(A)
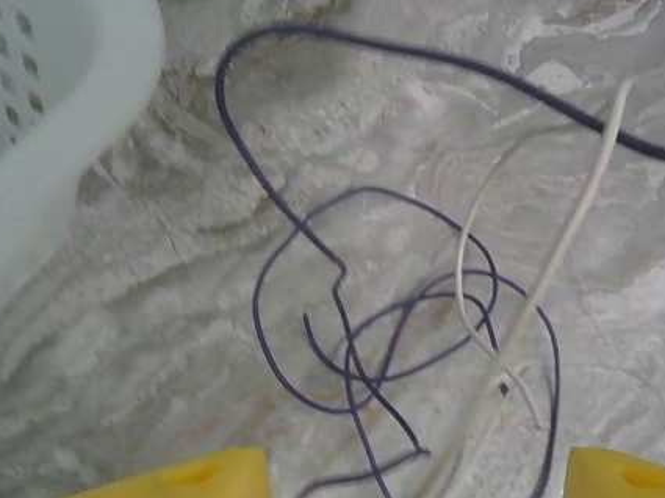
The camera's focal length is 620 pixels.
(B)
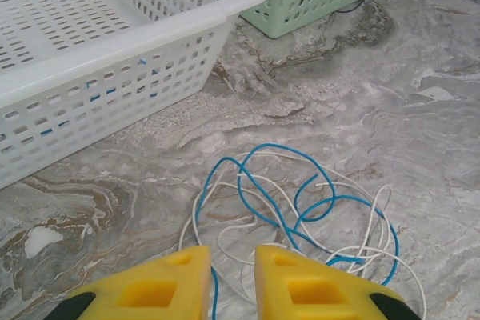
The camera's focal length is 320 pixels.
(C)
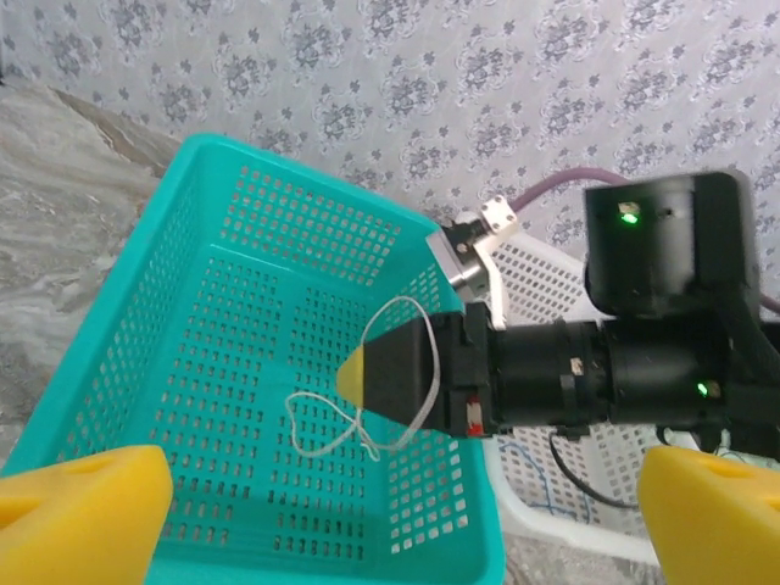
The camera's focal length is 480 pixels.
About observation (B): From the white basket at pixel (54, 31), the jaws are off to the right as seen in the photo.
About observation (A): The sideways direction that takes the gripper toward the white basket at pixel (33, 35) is left.
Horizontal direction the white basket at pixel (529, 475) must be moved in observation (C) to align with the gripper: left.
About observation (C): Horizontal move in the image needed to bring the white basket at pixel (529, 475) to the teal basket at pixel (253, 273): left.
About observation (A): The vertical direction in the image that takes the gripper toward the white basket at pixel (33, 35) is up.
